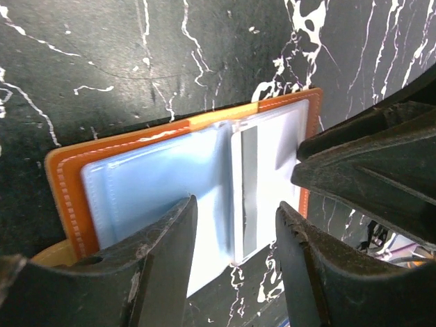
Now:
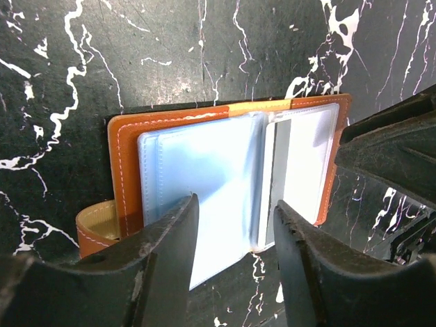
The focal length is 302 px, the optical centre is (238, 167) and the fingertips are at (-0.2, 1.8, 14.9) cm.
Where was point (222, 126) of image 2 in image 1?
[183, 143]
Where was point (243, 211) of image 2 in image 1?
[215, 226]
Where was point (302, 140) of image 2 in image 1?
[270, 145]
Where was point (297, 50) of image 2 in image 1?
[260, 54]
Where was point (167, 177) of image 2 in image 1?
[122, 206]
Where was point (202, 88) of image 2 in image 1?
[153, 110]
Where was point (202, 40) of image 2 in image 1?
[147, 57]
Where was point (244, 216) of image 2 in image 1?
[218, 230]
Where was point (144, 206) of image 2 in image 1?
[99, 241]
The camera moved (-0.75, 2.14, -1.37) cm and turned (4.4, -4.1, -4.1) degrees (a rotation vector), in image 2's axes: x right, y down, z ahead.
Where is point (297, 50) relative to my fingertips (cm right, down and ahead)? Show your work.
Same point in image 1: (260, 54)
Lens distortion: small
With the camera's turn undone = (260, 54) rotated by (-4.4, 4.1, 4.1) degrees = (288, 81)
Shift in y = 81 − 50 = 31 px
Pixels from centre = 81 − 167 = -86 px
Depth = (focal length × move down − pixels from centre × move ahead) ÷ shift = (302 × 2.14 − (-86) × (-1.37)) ÷ 31 = (646.28 − 117.82) ÷ 31 = 528.46 ÷ 31 = 17.0 cm
Right of the camera = (x − centre x) × depth ÷ focal length = (297 − 238) × 17.0 ÷ 302 = 3.3 cm
Down from the camera = (y − centre y) × depth ÷ focal length = (50 − 167) × 17.0 ÷ 302 = -6.6 cm
Offset = (right, down, depth) − fingertips = (3.3, -6.6, 17.0) − (-0.2, 1.8, 14.9) = (3.5, -8.4, 2.1) cm
Is that point where the fingertips would close? no
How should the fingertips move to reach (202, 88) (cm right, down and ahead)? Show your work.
Same point in image 1: (153, 110)
Lens distortion: small
With the camera's turn undone = (153, 110) rotated by (-4.4, 4.1, 4.1) degrees = (180, 129)
Shift in y = 129 − 88 = 41 px
Pixels from centre = 129 − 167 = -38 px
Depth = (focal length × move down − pixels from centre × move ahead) ÷ shift = (302 × 2.14 − (-38) × (-1.37)) ÷ 41 = (646.28 − 52.06) ÷ 41 = 594.22 ÷ 41 = 14.5 cm
Right of the camera = (x − centre x) × depth ÷ focal length = (202 − 238) × 14.5 ÷ 302 = -1.7 cm
Down from the camera = (y − centre y) × depth ÷ focal length = (88 − 167) × 14.5 ÷ 302 = -3.8 cm
Offset = (right, down, depth) − fingertips = (-1.7, -3.8, 14.5) − (-0.2, 1.8, 14.9) = (-1.5, -5.6, -0.4) cm
Is that point where the fingertips would close? no
